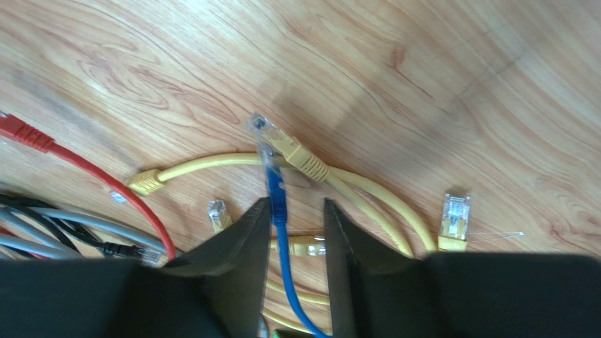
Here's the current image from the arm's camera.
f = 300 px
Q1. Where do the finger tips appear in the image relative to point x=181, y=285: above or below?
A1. In the image, the finger tips are above point x=181, y=285.

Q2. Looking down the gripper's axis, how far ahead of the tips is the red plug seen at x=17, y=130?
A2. Close to 0.031 m.

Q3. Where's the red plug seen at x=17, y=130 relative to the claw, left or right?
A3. Hmm, left.

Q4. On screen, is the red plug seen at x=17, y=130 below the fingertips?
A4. No.

